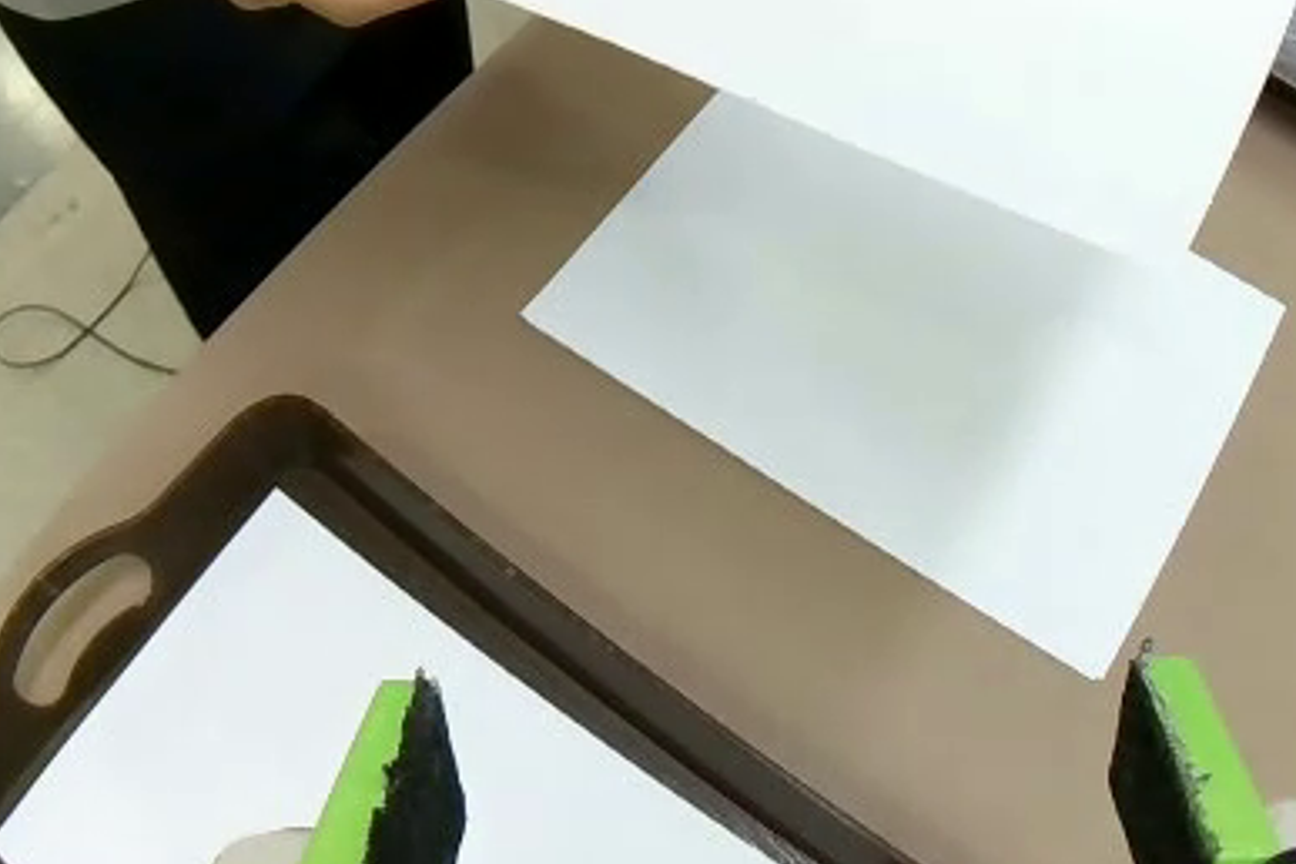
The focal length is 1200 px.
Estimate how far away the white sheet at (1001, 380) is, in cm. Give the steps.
Actual size ≈ 30.0 cm
Edge pixels: (652, 168), (1193, 497)
Apparent size = √((1193 - 652)² + (497 - 168)²) = 633 px
Depth = focal length × actual size / apparent size = 1200 × 30.0 / 633 = 56.9 cm
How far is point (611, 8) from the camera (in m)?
0.337
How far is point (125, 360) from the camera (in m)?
1.534
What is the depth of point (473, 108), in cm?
59.3
